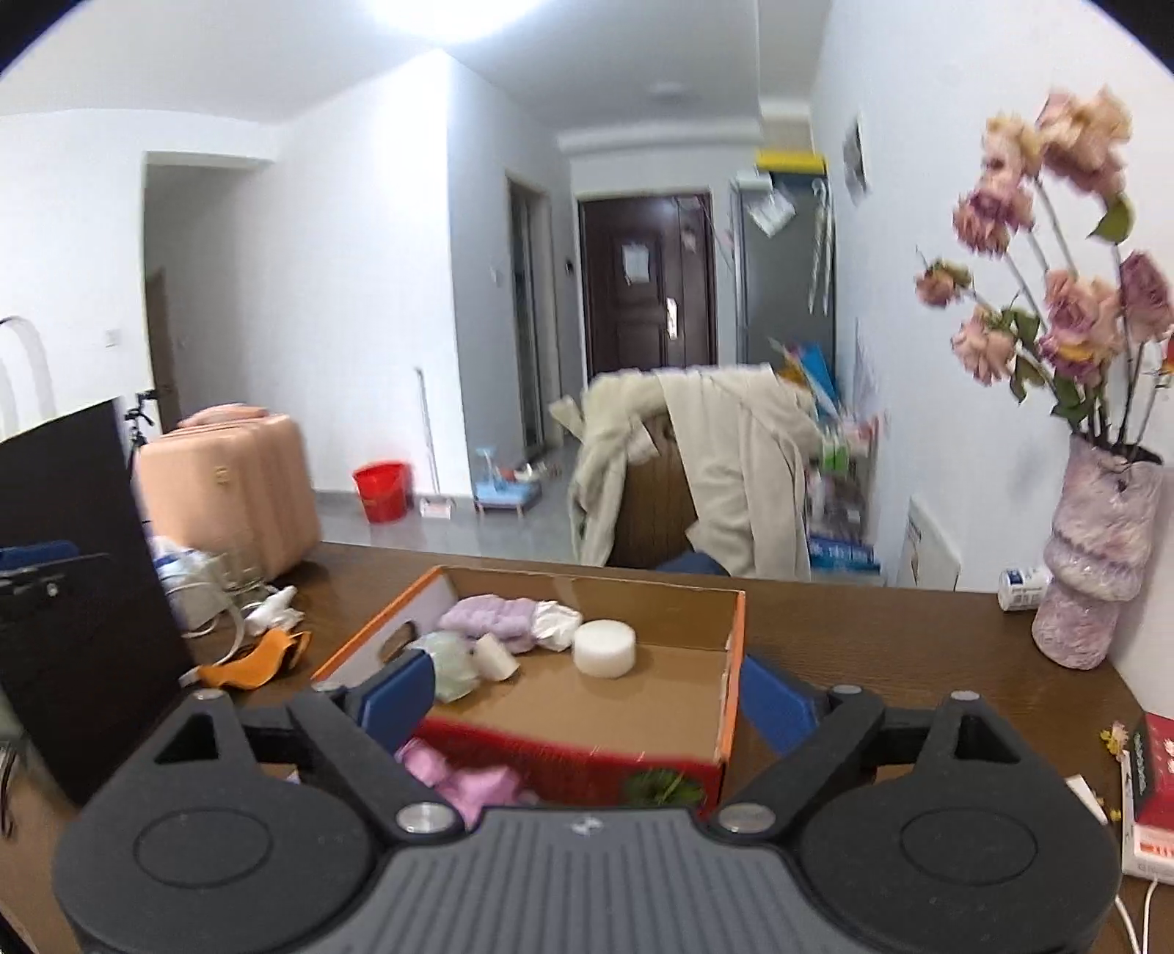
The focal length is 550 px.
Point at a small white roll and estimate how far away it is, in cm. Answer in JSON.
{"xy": [605, 643], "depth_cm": 48.5}
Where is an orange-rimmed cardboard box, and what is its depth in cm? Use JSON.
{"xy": [646, 737], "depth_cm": 40.8}
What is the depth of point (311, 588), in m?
0.674
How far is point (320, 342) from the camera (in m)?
2.813
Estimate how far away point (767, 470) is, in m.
1.023
